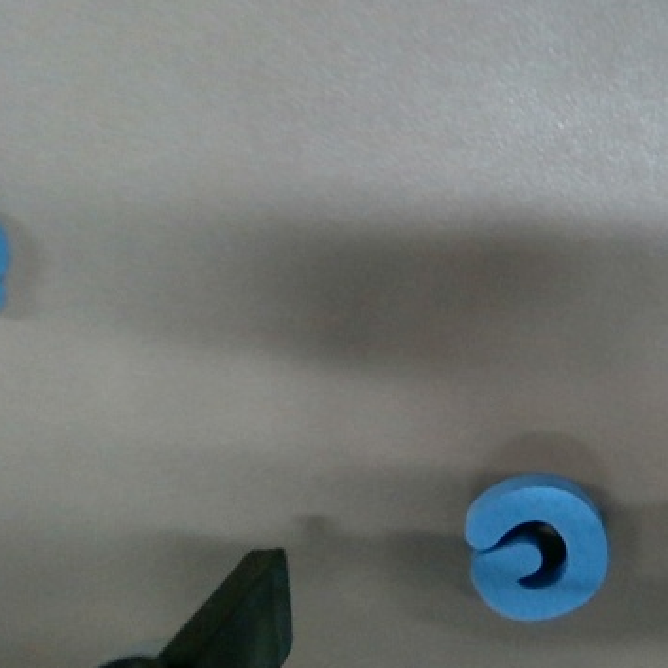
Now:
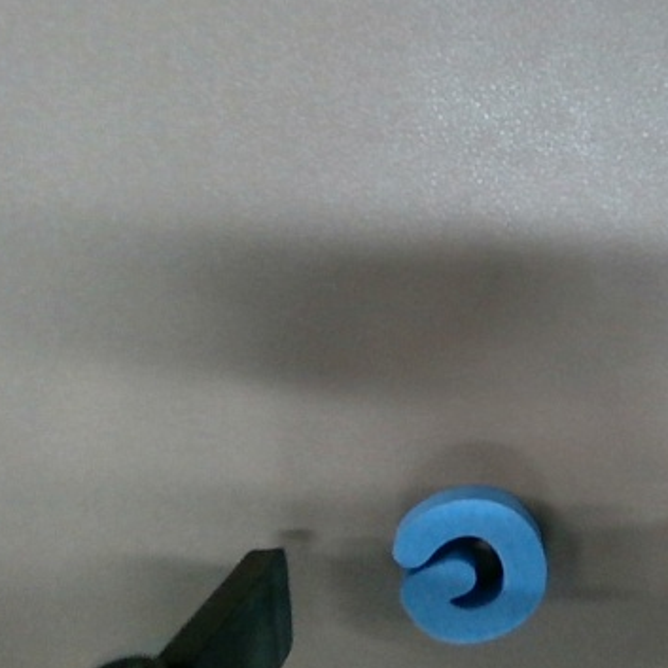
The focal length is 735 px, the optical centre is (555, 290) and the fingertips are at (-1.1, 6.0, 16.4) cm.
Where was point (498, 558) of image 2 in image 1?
[562, 541]
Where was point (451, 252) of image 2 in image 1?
[475, 236]
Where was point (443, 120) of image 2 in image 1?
[464, 108]
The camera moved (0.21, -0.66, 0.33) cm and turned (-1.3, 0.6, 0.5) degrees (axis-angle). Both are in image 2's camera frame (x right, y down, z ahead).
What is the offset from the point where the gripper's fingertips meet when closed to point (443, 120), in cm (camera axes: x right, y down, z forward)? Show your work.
In image 1: (464, 108)
Lens distortion: small
Without the rotation = (464, 108) rotated by (1.3, -0.6, -0.5) degrees = (454, 91)
Parallax in y = 91 - 120 = -29 px
Pixels from centre = 91 - 290 = -199 px
Depth = (focal length * move down - pixels from centre * move ahead) / parallax = (735 * (-0.66) - (-199) * 0.33) / (-29) = (-485.1 - (-65.67)) / (-29) = -419.43 / (-29) = 14.5 cm
Right of the camera = (x - centre x) * depth / focal length = (443 - 555) * 14.5 / 735 = -2.2 cm
Down from the camera = (y - centre y) * depth / focal length = (120 - 290) * 14.5 / 735 = -3.4 cm
From the fingertips = (right, down, depth) - fingertips = (-2.2, -3.4, 14.5) - (-1.1, 6.0, 16.4) = (-1.1, -9.4, -1.9) cm
Between the fingers? no
